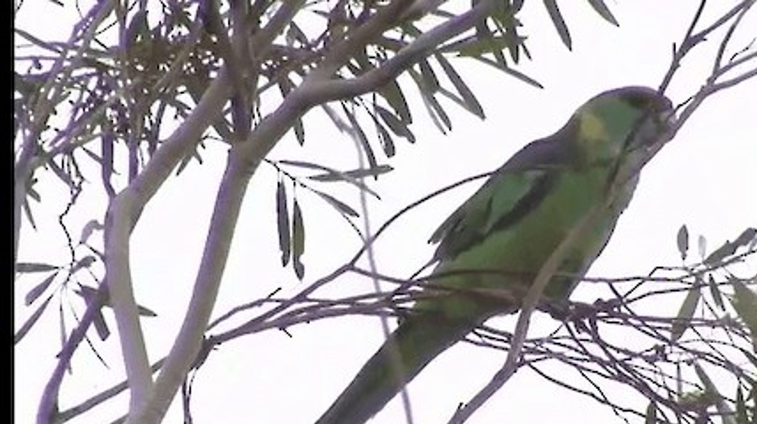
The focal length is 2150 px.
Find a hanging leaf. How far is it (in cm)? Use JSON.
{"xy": [282, 223], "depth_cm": 117.7}
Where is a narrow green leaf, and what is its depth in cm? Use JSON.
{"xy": [333, 174], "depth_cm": 109.4}
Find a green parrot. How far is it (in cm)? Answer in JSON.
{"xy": [501, 253], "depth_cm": 122.4}
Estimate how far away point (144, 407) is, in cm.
90.7
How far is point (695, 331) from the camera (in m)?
0.992
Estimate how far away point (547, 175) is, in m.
1.235
